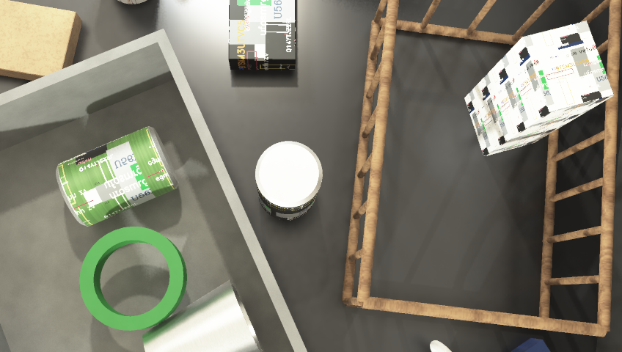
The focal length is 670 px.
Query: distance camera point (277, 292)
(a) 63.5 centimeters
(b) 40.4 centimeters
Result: a
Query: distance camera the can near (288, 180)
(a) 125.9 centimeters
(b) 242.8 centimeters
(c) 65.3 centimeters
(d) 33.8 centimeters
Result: c
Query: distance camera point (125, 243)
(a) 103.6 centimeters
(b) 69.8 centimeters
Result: b
